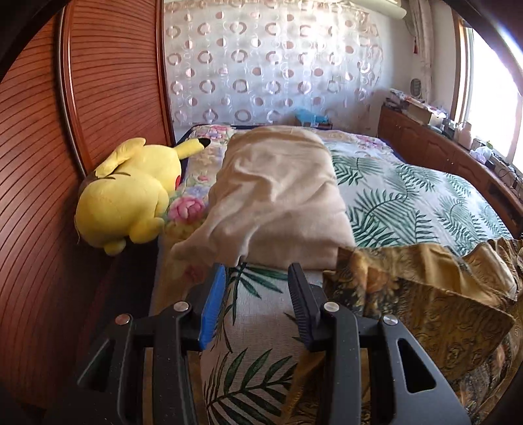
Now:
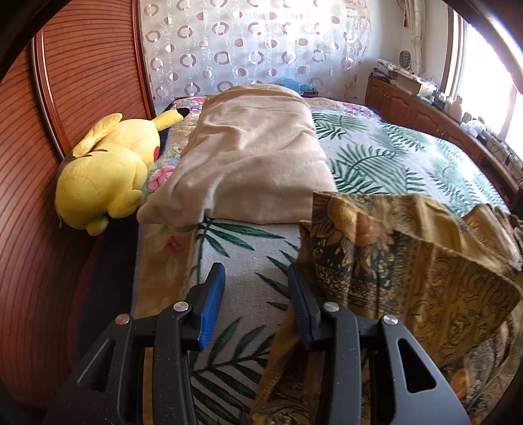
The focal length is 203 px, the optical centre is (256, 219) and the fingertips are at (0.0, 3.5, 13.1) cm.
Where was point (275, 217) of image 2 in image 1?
[301, 264]
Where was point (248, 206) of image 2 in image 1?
[278, 254]
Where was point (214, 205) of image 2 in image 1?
[248, 251]
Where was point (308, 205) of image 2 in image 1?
[330, 255]
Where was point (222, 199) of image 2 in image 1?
[256, 247]
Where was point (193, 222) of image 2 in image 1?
[228, 265]
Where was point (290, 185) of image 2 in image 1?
[315, 237]
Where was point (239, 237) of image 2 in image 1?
[269, 281]
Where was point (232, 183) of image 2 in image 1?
[265, 234]
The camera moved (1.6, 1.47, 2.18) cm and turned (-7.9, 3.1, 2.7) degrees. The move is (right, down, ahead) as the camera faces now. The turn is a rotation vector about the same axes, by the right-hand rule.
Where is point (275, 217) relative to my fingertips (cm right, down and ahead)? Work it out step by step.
Match in image 1: (301, 264)
Lens distortion: too large to triangulate
Depth ~ 14.8 cm
Right of the camera = (x - centre x) * depth / focal length = (275 - 256) * 14.8 / 203 = 1.4 cm
Down from the camera = (y - centre y) * depth / focal length = (217 - 219) * 14.8 / 203 = -0.1 cm
From the fingertips = (right, down, depth) - fingertips = (1.4, -0.1, 14.8) - (0.0, 3.5, 13.1) = (1.4, -3.6, 1.7) cm
Between the fingers? no
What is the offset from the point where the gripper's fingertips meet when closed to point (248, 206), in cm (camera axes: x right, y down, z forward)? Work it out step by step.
Match in image 1: (278, 254)
Lens distortion: small
Without the rotation = (278, 254) rotated by (7.9, -3.1, -2.7) degrees = (268, 225)
Shift in x = 268 - 248 = 20 px
Pixels from centre = 268 - 256 = 12 px
Depth = (focal length * move right - pixels from centre * move ahead) / shift = (203 * 1.6 - 12 * 2.18) / 20 = (324.8 - 26.16) / 20 = 298.64 / 20 = 14.9 cm
Right of the camera = (x - centre x) * depth / focal length = (248 - 256) * 14.9 / 203 = -0.6 cm
Down from the camera = (y - centre y) * depth / focal length = (206 - 219) * 14.9 / 203 = -1.0 cm
From the fingertips = (right, down, depth) - fingertips = (-0.6, -1.0, 14.9) - (0.0, 3.5, 13.1) = (-0.6, -4.5, 1.8) cm
Between the fingers? no
